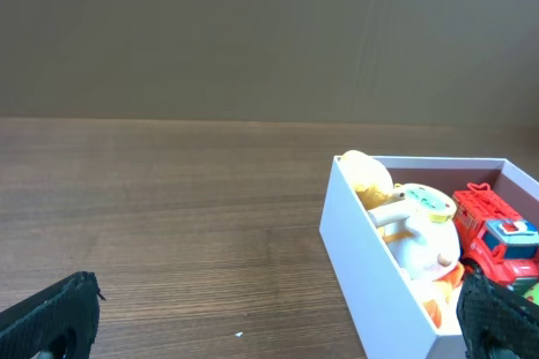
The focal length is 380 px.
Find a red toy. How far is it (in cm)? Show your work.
Pixel: (502, 240)
Edge pixels: (469, 269), (519, 214)
Size in the image = √((519 − 469)² + (269 − 214)²) = 74 px
Real size ≈ 6.5 cm
Distance from the camera = focal length × real size / size in the image = 380 × 6.5 / 74 = 33.4 cm
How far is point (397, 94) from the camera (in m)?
0.655
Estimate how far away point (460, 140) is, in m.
0.657
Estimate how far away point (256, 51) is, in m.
0.571
